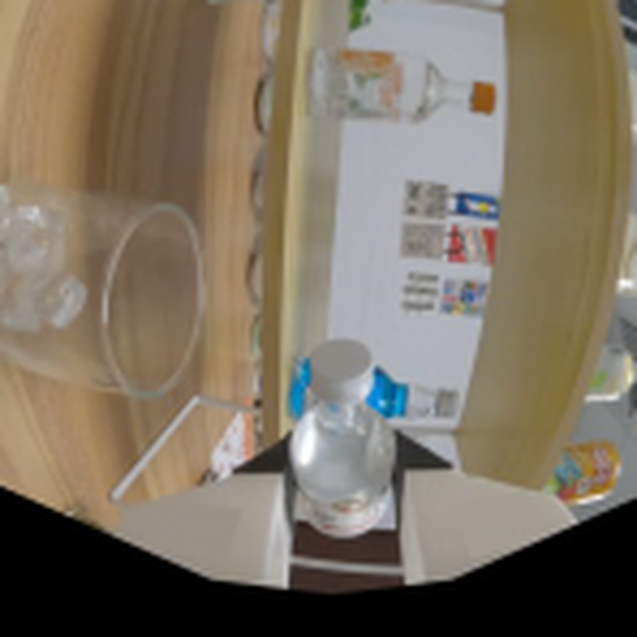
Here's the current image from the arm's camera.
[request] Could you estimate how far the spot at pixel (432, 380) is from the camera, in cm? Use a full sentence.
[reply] The spot at pixel (432, 380) is at a depth of 219.4 cm.
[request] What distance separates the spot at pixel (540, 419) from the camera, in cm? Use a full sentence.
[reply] Looking through the camera, the spot at pixel (540, 419) is about 20.6 cm away.
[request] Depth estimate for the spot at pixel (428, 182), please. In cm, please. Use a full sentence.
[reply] The spot at pixel (428, 182) is at a depth of 181.1 cm.
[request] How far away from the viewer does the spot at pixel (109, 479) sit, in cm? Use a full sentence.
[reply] The scene depth at the spot at pixel (109, 479) is 27.4 cm.
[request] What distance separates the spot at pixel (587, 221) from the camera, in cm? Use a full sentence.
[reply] The distance from the camera to the spot at pixel (587, 221) is 16.3 cm.
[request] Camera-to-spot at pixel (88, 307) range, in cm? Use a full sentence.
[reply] The distance between the lens and the spot at pixel (88, 307) is 8.2 cm.
